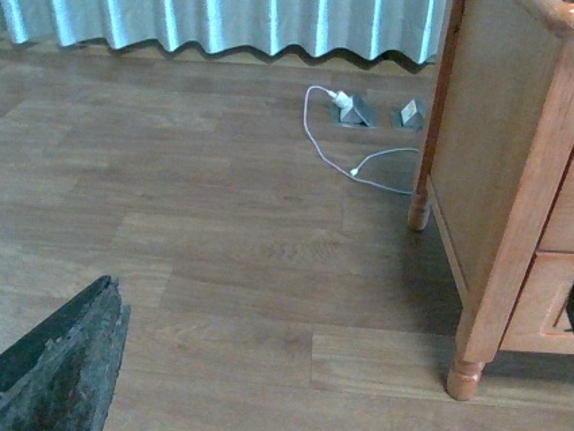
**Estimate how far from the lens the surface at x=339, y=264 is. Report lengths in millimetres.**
Roughly 951 mm

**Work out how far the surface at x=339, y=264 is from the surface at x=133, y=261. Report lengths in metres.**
Roughly 0.361 m

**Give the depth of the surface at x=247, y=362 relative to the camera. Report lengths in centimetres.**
Roughly 77.5 cm

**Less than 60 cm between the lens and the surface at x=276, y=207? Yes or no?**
No

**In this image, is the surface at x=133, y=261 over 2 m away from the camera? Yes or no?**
No

